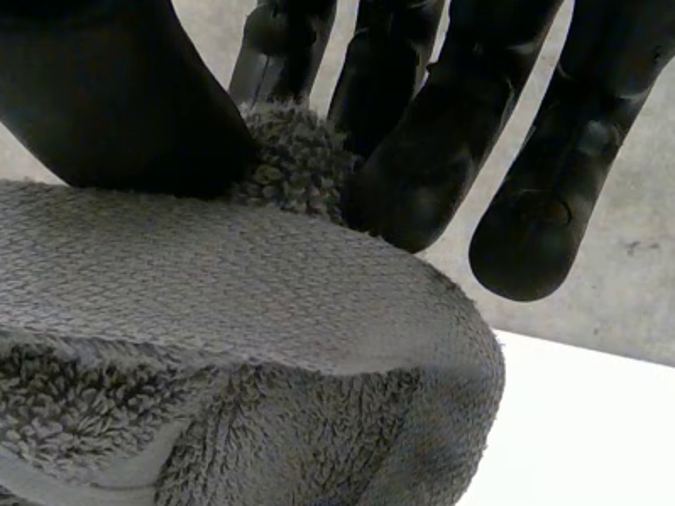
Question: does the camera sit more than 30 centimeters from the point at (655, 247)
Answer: yep

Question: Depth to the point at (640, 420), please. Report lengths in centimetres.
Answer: 52.8 centimeters

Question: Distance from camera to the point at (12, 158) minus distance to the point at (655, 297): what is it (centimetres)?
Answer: 24.5 centimeters

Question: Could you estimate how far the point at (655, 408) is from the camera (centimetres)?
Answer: 54.6 centimeters

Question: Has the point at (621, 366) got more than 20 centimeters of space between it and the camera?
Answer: yep

